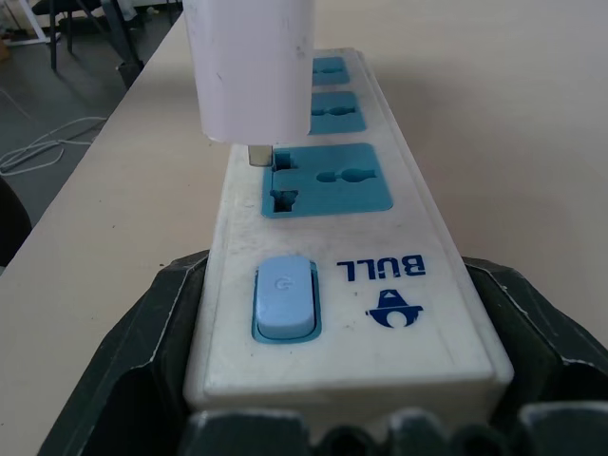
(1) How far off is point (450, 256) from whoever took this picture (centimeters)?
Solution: 7.6 cm.
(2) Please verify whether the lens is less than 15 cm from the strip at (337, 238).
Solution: Yes.
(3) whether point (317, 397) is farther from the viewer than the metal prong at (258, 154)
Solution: No.
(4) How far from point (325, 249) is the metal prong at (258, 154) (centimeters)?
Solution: 3.9 cm.
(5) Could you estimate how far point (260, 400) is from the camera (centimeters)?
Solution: 6.0 cm.
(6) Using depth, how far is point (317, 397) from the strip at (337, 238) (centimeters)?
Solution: 3.3 cm.
